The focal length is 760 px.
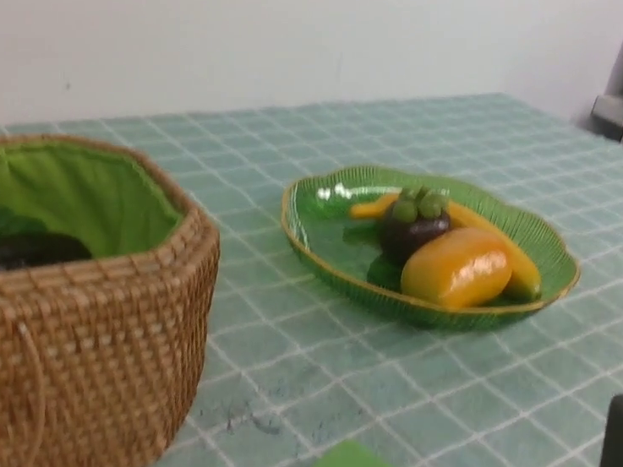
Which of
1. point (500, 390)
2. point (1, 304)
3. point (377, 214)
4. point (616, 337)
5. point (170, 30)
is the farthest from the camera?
point (170, 30)

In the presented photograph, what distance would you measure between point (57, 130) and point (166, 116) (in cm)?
12.7

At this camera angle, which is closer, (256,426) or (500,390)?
(256,426)

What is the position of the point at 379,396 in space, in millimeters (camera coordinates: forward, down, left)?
(479, 104, -43)

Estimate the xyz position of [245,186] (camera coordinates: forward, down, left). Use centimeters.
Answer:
(73.4, -4.5, 6.2)

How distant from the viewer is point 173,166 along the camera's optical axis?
2.446 feet

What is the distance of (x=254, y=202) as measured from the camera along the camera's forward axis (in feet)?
2.318

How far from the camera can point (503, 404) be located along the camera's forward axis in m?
0.495

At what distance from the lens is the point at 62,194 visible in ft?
1.527

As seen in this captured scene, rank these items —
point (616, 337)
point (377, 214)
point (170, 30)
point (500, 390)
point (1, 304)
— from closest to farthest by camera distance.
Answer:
point (1, 304), point (500, 390), point (616, 337), point (377, 214), point (170, 30)

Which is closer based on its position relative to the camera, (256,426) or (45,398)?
(45,398)

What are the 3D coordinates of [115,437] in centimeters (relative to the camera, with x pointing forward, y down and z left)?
(37.6, 9.9, 9.5)

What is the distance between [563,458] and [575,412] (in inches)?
2.01

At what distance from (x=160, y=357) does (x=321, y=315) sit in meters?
0.203

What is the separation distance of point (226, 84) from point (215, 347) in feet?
1.577

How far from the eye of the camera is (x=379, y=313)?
0.567 meters

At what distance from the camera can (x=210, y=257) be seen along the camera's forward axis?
0.393 meters

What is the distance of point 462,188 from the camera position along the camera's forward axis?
0.726 m

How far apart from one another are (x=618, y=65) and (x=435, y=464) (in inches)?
46.54

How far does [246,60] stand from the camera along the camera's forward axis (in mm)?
911

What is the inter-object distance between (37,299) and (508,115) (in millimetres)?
920

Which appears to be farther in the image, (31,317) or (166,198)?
(166,198)

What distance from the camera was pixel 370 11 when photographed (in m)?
0.990
